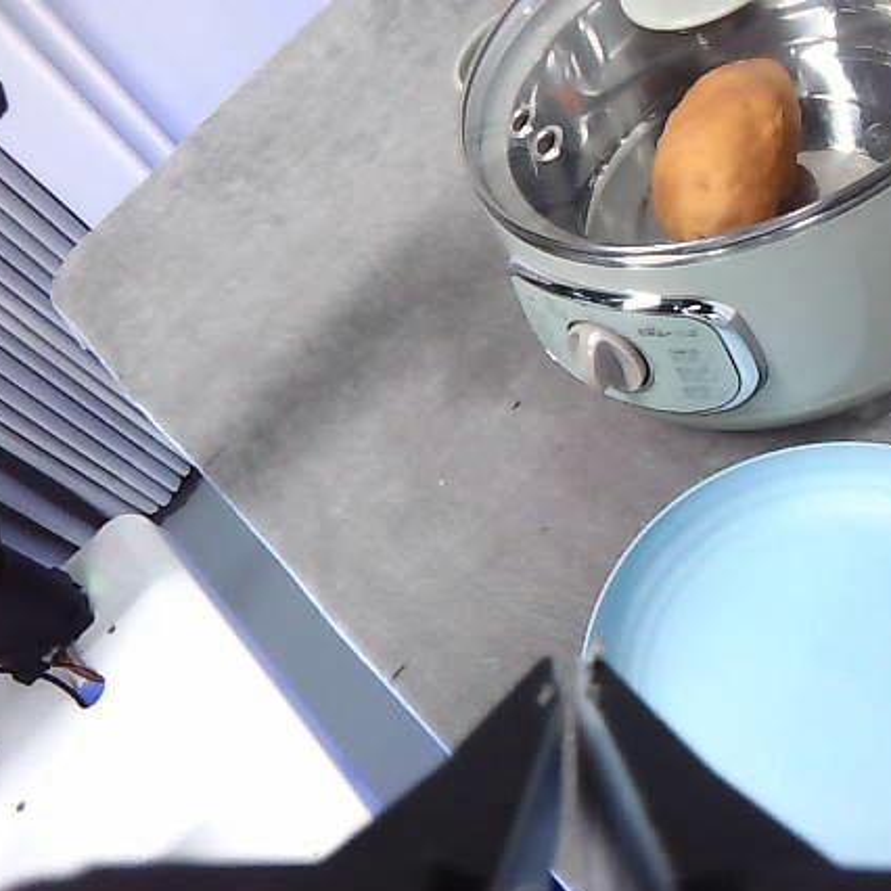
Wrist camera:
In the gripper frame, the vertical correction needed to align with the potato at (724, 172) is 5.6 cm up.
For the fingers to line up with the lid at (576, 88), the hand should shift 0.3 cm to the right.
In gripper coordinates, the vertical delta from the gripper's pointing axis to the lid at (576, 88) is 9.2 cm up.
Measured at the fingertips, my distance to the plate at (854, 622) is 28.0 cm.
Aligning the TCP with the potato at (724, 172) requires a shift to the right.
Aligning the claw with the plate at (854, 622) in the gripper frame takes 11.7 cm to the right and 11.5 cm down.
